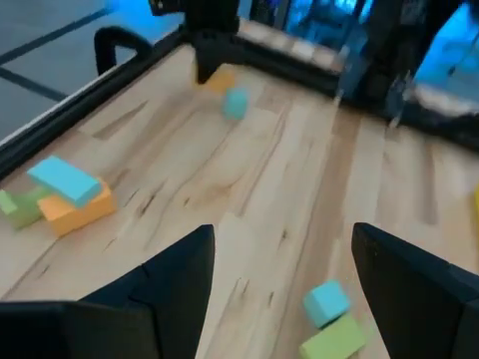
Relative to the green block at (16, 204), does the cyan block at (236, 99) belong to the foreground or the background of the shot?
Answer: The background
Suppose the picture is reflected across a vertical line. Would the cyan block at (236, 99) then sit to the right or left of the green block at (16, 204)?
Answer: Left
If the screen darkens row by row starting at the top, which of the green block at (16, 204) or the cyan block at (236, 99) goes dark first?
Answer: The cyan block
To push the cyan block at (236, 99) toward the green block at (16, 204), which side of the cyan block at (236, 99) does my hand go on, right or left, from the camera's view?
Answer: Right
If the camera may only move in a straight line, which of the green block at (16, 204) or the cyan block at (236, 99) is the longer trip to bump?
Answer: The cyan block
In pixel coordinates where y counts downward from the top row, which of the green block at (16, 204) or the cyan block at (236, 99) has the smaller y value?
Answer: The cyan block
